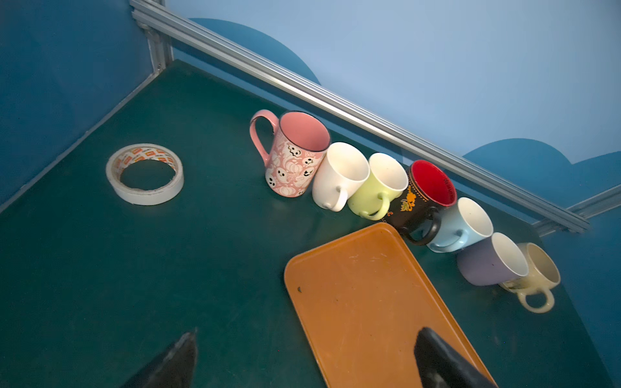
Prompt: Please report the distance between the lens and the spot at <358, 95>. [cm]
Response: 50.6 centimeters

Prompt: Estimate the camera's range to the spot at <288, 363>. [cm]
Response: 28.0 centimeters

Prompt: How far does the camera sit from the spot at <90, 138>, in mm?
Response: 333 millimeters

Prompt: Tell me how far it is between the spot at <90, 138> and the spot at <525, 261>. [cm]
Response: 79.4 centimeters

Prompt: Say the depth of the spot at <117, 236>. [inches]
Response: 11.1 inches

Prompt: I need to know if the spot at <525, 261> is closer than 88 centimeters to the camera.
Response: Yes

